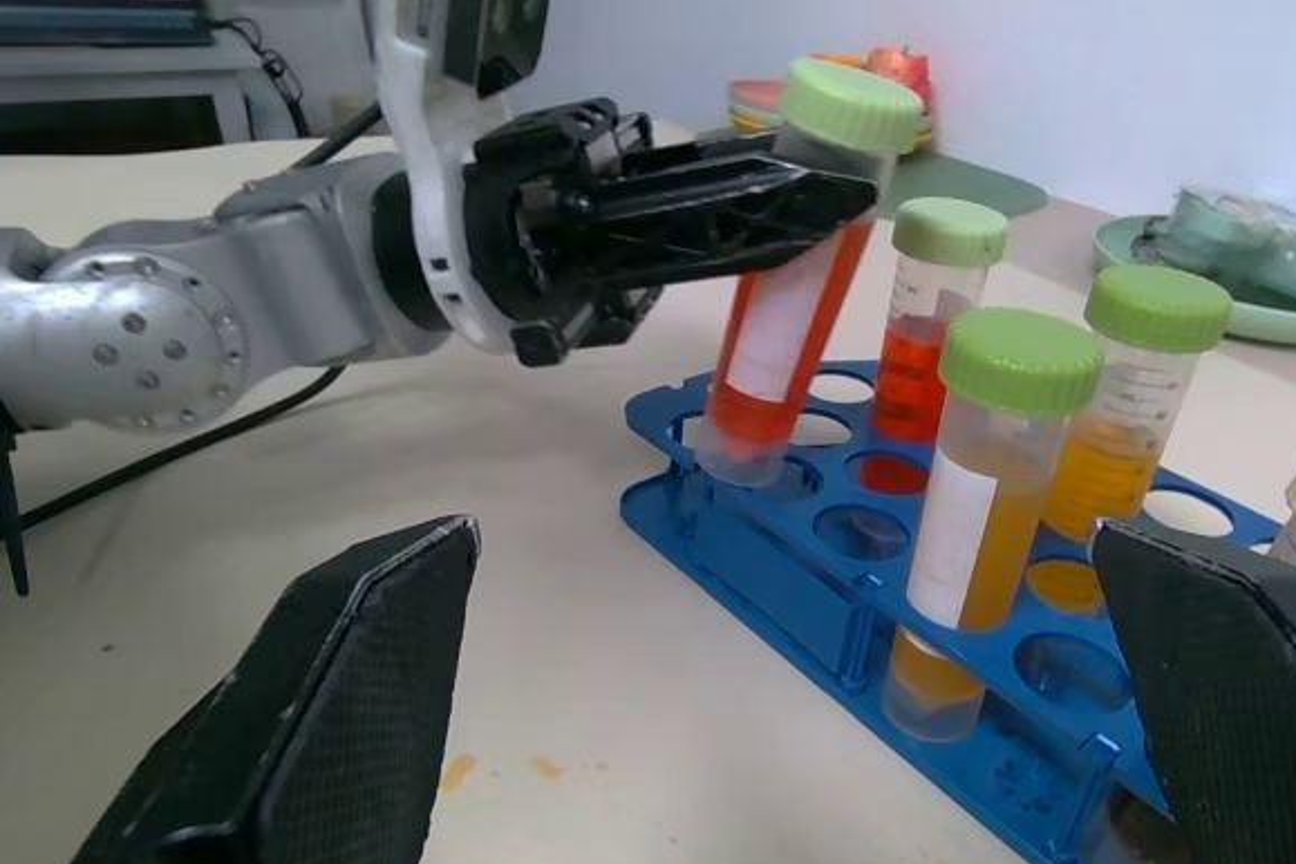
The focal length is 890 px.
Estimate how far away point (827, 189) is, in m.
0.216
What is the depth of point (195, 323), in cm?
25.4
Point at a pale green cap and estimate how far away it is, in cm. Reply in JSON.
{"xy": [842, 106], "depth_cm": 21.1}
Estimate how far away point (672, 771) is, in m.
0.238
